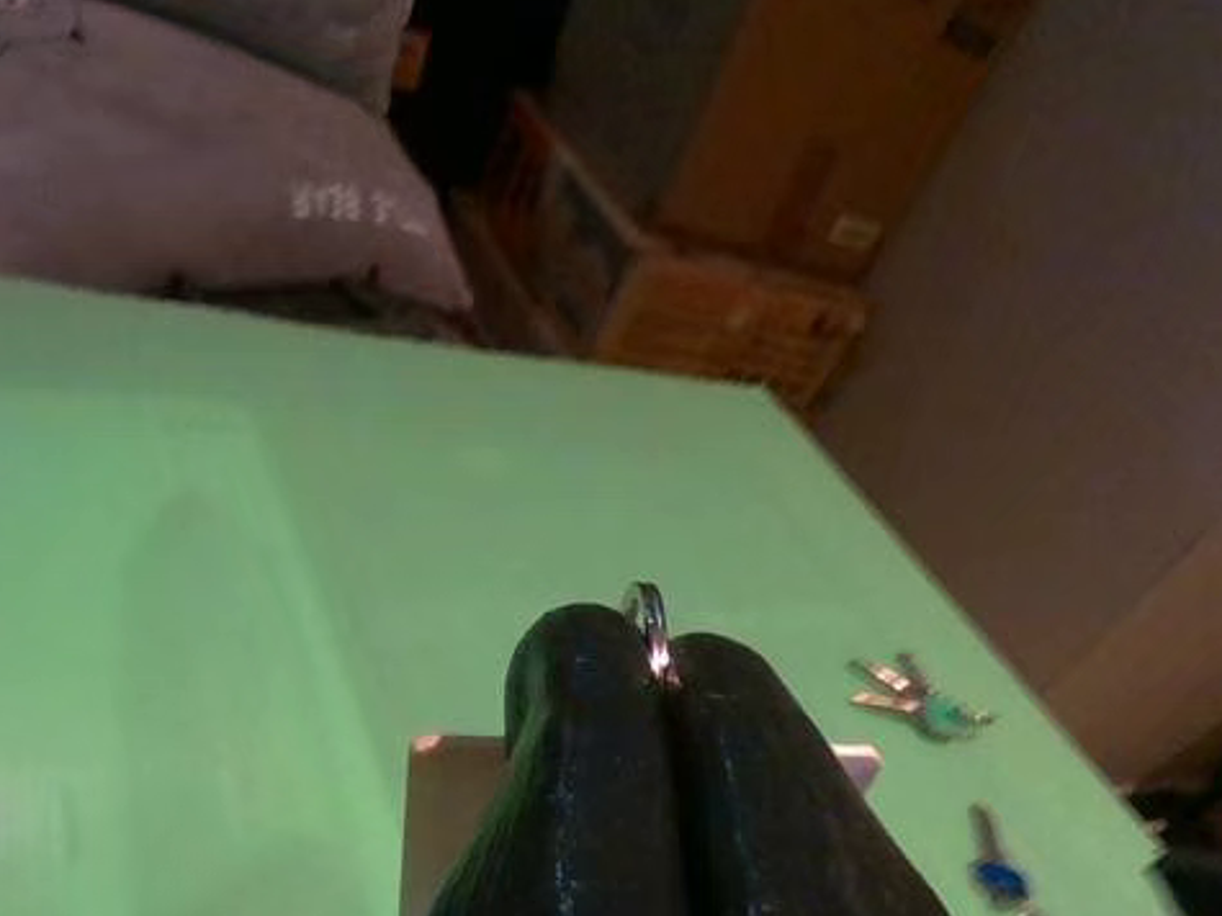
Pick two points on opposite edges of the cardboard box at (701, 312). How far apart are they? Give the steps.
True size ≈ 44.1 cm
Edge pixels: (486, 186), (823, 384)
Size in pixels = √((823 - 486)² + (384 - 186)²) = 391 px
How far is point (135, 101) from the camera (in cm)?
65.8
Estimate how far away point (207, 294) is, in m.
0.697
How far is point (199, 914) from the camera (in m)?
0.262
